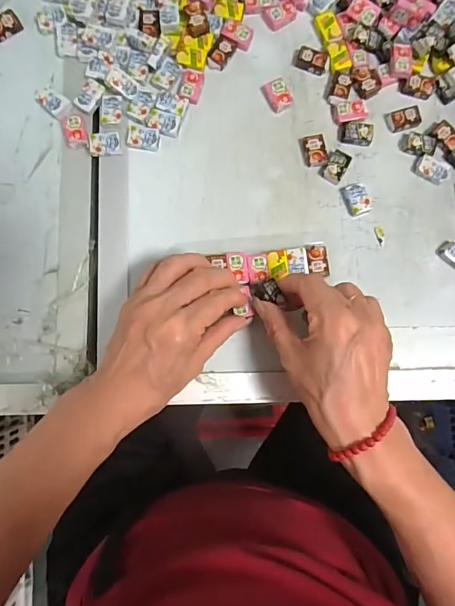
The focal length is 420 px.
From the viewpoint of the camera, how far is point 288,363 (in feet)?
0.94

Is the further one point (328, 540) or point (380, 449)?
point (328, 540)

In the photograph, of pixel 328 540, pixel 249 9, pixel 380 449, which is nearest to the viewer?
pixel 380 449

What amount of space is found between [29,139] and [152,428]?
1.015 feet

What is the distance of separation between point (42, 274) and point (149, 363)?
0.465 ft

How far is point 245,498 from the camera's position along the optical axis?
14.38 inches

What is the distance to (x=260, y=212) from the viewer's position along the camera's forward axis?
13.98 inches

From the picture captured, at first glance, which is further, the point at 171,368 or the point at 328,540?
the point at 328,540

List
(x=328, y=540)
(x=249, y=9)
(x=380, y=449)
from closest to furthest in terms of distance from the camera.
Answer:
(x=380, y=449), (x=328, y=540), (x=249, y=9)

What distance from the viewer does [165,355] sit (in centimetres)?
26.7

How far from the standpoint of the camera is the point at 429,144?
1.176ft

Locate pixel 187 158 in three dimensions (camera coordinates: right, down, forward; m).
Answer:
(-0.034, -0.123, 0.354)

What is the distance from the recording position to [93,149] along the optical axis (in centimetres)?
34.6

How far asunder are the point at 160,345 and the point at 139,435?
0.746 feet

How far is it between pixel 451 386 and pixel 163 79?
0.35m

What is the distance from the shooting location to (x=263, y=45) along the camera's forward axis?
0.37 meters

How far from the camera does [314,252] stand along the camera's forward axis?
34.0 centimetres

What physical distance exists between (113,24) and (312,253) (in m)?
0.26

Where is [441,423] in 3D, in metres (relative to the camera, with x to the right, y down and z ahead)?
(0.522, 0.295, 1.017)

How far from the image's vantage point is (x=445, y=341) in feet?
1.14

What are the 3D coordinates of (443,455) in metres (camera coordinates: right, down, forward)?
(0.522, 0.368, 1.008)

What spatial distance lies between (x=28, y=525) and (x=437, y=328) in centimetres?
33.0

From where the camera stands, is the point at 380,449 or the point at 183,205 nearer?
the point at 380,449
